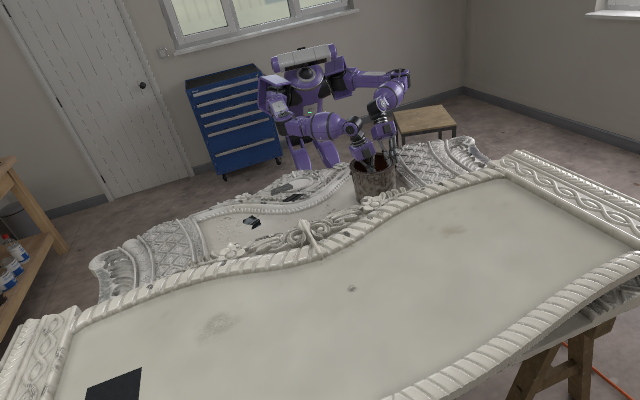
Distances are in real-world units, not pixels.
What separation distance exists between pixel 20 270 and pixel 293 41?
297.6cm

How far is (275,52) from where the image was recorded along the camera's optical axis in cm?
364.2

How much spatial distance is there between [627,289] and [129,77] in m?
3.755

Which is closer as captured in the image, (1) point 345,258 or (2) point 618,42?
(1) point 345,258

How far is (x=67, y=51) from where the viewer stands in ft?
10.177

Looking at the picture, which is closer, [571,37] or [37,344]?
[37,344]

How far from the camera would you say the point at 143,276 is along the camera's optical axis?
1429 mm

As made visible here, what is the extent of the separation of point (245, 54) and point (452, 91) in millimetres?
2556

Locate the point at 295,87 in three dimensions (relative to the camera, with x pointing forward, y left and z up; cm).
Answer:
(195.2, 13.2, 60.5)

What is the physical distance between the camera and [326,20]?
3.656 metres

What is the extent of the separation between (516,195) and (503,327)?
1.962 feet

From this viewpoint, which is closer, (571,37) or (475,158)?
(475,158)

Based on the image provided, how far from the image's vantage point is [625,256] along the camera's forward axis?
975mm

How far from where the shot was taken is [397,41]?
13.108ft

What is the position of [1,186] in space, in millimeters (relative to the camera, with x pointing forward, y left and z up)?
(2546, 2233, 95)

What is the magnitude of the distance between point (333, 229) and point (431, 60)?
142.51 inches

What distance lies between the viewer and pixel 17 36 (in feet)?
9.647

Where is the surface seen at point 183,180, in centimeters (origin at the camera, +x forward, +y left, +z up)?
(390.3, 146.7, 21.0)

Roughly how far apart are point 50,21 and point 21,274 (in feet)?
6.683

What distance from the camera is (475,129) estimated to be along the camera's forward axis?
12.100 ft

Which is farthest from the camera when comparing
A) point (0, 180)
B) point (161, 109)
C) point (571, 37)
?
point (161, 109)

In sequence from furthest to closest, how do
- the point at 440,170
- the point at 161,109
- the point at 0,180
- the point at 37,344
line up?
the point at 161,109, the point at 0,180, the point at 440,170, the point at 37,344

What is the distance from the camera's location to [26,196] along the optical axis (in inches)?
109.56
